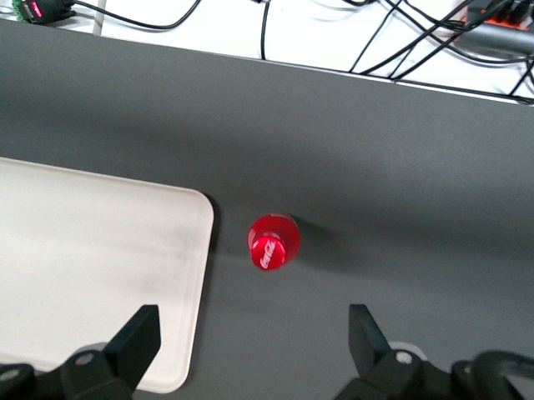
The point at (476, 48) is 0 mm above the tabletop.
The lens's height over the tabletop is 417 mm.
